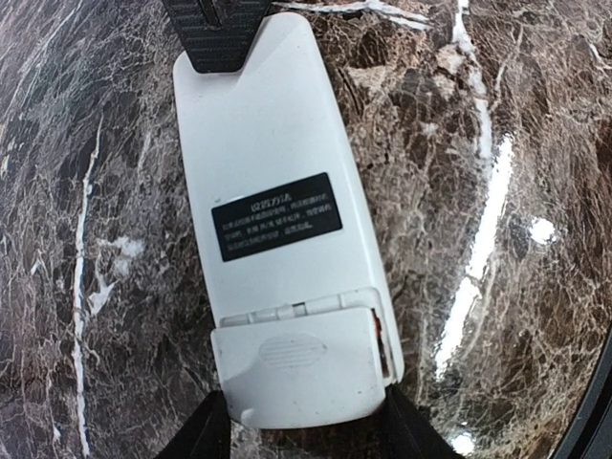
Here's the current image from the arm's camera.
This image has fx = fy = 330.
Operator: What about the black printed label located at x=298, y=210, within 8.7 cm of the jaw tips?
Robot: yes
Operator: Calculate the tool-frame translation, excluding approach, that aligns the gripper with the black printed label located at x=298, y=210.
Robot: left by 0.2 cm / up by 5.4 cm
